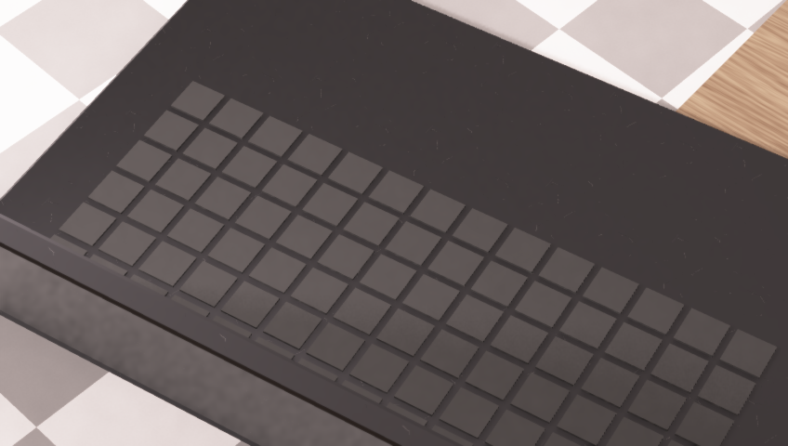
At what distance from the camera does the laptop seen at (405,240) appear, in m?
Measured from the camera, the laptop seen at (405,240) is 0.761 meters away.
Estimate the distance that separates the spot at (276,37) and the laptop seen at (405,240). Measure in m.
As the crow flies, the spot at (276,37) to the laptop seen at (405,240) is 0.123 meters.
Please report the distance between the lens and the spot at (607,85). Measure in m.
The range from the camera to the spot at (607,85) is 0.814 meters.
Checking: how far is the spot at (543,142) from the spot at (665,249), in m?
The estimated distance from the spot at (665,249) to the spot at (543,142) is 0.071 meters.
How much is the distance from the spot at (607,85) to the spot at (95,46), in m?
Measured in 3D, the distance from the spot at (607,85) to the spot at (95,46) is 0.221 meters.
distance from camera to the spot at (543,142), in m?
Along the camera's viewing axis, the spot at (543,142) is 0.794 meters out.
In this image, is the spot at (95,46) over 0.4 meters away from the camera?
Yes
